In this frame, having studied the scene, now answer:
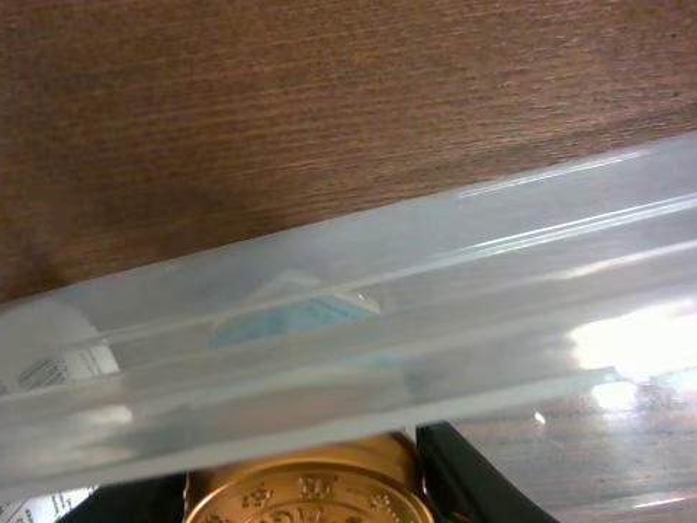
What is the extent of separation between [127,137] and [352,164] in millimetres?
62

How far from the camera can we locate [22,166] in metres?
0.125

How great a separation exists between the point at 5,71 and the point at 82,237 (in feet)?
0.157

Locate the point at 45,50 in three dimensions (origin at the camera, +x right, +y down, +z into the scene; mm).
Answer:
(-79, -56, 117)

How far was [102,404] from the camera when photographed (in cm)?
13.8

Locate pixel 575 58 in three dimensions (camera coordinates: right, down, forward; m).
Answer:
(0.057, -0.051, 0.122)

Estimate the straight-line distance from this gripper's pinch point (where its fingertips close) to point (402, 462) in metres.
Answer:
0.025

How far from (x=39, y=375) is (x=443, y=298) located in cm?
12.1

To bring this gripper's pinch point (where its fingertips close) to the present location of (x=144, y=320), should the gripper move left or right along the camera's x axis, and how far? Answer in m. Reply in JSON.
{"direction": "left", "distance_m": 0.051}

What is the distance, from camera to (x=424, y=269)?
13.9cm

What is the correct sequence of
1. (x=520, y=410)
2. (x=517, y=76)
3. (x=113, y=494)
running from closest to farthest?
(x=113, y=494) < (x=517, y=76) < (x=520, y=410)

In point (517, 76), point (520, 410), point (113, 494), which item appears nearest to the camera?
point (113, 494)

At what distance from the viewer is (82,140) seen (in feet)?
0.405

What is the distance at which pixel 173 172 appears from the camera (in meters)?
0.127

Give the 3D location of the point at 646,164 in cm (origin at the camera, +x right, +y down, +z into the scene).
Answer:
(7.9, -2.6, 13.1)

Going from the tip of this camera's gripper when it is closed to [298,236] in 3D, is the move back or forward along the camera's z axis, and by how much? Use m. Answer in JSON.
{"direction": "forward", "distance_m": 0.038}

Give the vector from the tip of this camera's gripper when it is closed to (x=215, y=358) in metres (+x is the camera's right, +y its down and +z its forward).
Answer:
(-0.032, -0.005, 0.045)

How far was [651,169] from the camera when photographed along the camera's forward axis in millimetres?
131

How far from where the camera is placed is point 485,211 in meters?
0.134

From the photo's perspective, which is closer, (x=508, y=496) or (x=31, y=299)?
(x=508, y=496)

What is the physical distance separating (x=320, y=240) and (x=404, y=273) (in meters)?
0.026

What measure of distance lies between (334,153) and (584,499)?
5.43 inches

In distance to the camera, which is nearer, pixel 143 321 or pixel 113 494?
pixel 113 494

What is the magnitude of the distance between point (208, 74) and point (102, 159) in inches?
1.49

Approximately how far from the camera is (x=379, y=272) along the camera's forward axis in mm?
137

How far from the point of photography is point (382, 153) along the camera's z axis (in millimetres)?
127
